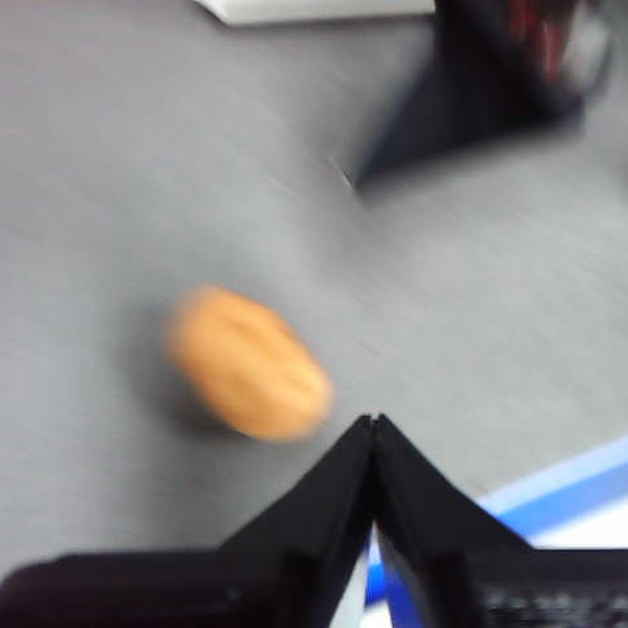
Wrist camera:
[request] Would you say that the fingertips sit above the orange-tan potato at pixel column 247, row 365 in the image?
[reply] no
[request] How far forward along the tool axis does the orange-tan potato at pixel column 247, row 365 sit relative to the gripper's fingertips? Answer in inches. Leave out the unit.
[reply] 6.7
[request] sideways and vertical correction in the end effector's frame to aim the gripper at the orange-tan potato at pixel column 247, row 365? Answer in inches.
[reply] left by 2.6 / down by 2.4
